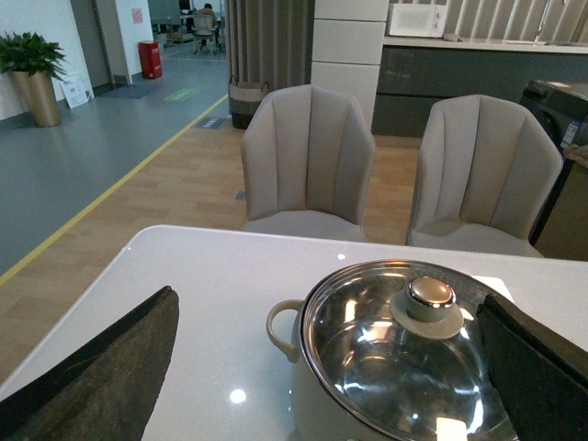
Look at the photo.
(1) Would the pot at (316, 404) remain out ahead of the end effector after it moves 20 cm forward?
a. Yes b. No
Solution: b.
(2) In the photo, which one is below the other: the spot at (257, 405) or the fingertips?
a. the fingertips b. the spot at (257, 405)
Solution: b.
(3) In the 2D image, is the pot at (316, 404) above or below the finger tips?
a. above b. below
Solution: b.
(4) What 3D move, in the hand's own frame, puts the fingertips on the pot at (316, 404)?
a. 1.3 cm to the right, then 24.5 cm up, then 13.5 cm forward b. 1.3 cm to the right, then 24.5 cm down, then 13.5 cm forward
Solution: b.
